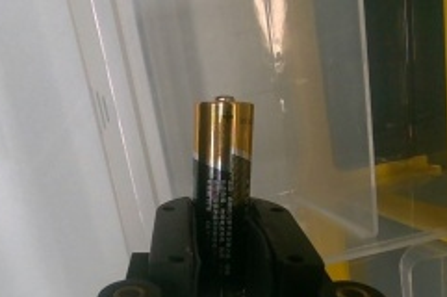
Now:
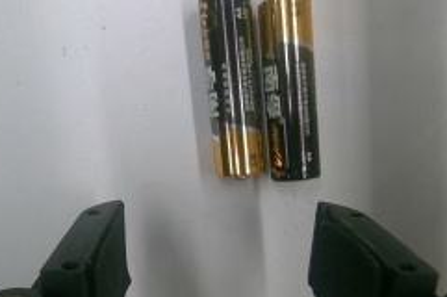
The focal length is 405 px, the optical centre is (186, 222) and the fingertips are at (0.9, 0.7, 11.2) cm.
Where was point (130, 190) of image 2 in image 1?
out of view
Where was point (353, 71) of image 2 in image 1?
[0, 104]
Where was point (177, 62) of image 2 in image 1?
out of view
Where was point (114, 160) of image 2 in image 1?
out of view
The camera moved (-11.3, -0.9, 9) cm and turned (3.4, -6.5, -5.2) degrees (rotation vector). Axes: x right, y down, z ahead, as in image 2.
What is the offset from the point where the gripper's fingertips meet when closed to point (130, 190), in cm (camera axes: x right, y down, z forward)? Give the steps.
Match in image 1: out of view, so can't triangulate
Estimated depth ≈ 12.4 cm
Right of the camera = (x - centre x) * depth / focal length = (130 - 186) * 12.4 / 405 = -1.7 cm
Down from the camera = (y - centre y) * depth / focal length = (190 - 222) * 12.4 / 405 = -1.0 cm
Offset = (right, down, depth) - fingertips = (-1.7, -1.0, 12.4) - (0.9, 0.7, 11.2) = (-2.6, -1.7, 1.2) cm
Would the fingertips close on that exact spot? no
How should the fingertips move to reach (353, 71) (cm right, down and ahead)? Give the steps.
Match in image 1: (0, 104)
Lens distortion: small
Corrected for the turn = (0, 104) rotated by (-3.4, 6.5, 5.2) degrees = (65, 121)
Disparity in x = 65 - 353 = -288 px
Pixels from centre = 65 - 186 = -121 px
Depth = (focal length * move right - pixels from centre * move ahead) / disparity = (405 * (-11.3) - (-121) * 9) / (-288) = (-4576.5 - (-1089)) / (-288) = -3487.5 / (-288) = 12.1 cm
Right of the camera = (x - centre x) * depth / focal length = (353 - 186) * 12.1 / 405 = 5.0 cm
Down from the camera = (y - centre y) * depth / focal length = (71 - 222) * 12.1 / 405 = -4.5 cm
Offset = (right, down, depth) - fingertips = (5.0, -4.5, 12.1) - (0.9, 0.7, 11.2) = (4.1, -5.2, 0.9) cm
Would the fingertips close on that exact spot? no
